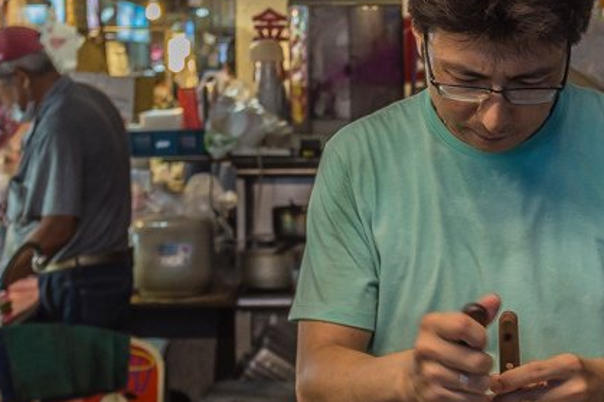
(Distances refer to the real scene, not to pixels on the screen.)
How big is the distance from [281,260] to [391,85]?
3.57 ft

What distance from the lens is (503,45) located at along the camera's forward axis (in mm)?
1846

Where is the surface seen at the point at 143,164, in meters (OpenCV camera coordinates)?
(-0.93, -0.21, 8.39)

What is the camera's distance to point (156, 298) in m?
6.26

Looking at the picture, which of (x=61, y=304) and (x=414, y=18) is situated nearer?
(x=414, y=18)

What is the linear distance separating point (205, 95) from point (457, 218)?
6044mm

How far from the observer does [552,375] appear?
1.62 metres

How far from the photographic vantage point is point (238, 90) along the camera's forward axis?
7188mm

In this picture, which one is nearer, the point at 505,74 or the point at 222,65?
the point at 505,74

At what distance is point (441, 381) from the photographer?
5.15 ft

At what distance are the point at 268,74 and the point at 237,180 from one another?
1307 mm

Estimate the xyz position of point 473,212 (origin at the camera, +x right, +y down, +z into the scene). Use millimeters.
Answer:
(243, 17, 2037)

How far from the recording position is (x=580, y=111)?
2083mm

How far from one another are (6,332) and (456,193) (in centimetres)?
277

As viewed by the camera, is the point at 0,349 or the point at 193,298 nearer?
the point at 0,349

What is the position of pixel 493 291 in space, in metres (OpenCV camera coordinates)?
(0.27, 0.13, 2.01)

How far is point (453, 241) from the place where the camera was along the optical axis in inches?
79.9

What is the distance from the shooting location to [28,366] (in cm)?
450

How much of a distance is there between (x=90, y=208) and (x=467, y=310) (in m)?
4.23

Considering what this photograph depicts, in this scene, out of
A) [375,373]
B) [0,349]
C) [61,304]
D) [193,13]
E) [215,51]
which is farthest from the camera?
[215,51]

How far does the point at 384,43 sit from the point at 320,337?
454 cm

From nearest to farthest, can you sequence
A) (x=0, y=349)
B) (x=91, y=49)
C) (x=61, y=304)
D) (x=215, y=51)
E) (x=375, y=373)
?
1. (x=375, y=373)
2. (x=0, y=349)
3. (x=61, y=304)
4. (x=91, y=49)
5. (x=215, y=51)

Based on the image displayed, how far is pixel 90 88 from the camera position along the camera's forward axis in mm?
5794
